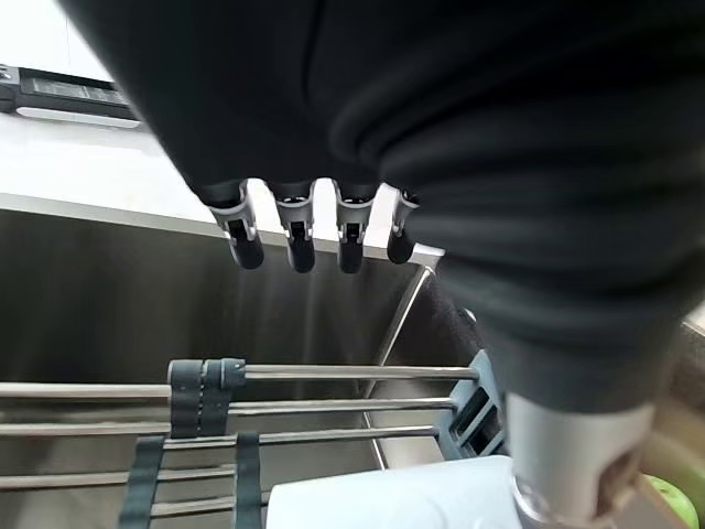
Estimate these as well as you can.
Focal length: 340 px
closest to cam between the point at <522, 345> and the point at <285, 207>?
The point at <522, 345>.
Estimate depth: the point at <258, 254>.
Roughly 17.9 cm.
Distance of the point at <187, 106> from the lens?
Roughly 6.5 cm.
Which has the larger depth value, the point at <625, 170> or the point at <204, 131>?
The point at <204, 131>.
